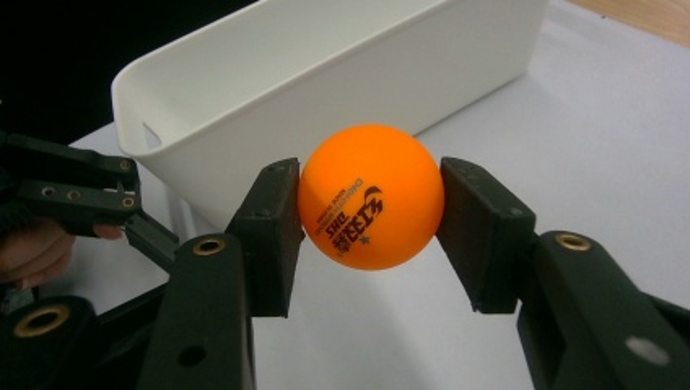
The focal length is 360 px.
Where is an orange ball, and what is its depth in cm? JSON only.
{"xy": [370, 192], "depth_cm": 8.7}
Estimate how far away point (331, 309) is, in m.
0.203
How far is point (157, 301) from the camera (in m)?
0.070
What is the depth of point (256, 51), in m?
0.255
